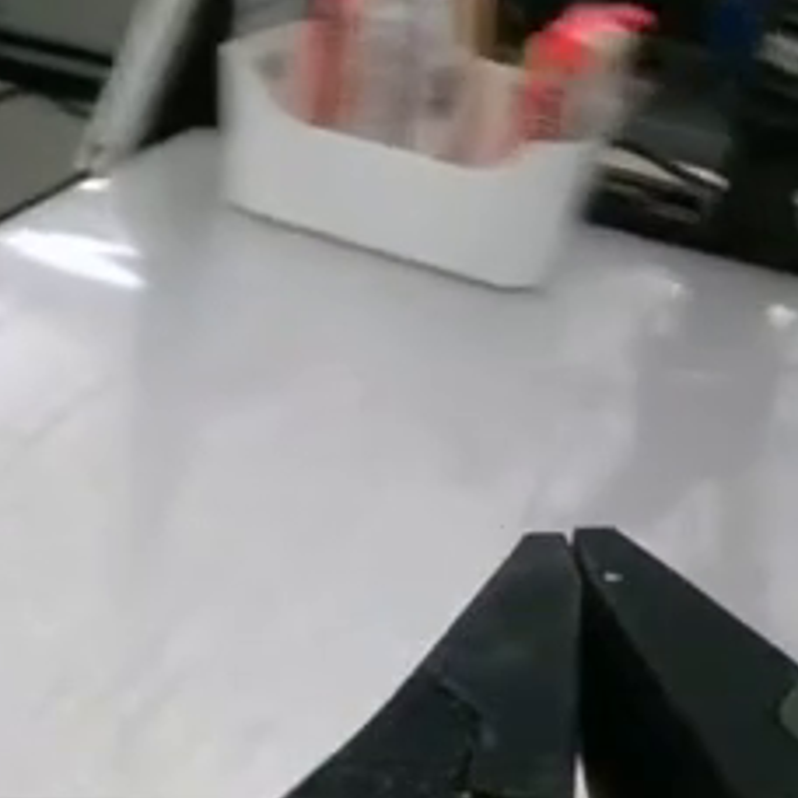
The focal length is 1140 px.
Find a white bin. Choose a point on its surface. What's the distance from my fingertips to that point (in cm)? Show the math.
Where the fingertips would meet: at (564, 575), depth ≈ 10.9 cm
White bin: at (474, 218), depth ≈ 55.9 cm
Ahead = object depth - fingertip depth = 55.9 - 10.9 = 45.0 cm
Right of the fingertips ≈ -0.1 cm
Down from the fingertips ≈ -9.9 cm
Distance = sqrt(ahead^2 + right^2 + down^2) = sqrt(45.0^2 + (-0.1)^2 + (-9.9)^2) = 46.1 cm
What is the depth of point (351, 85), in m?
0.583
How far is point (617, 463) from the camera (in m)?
0.449
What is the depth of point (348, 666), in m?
0.325
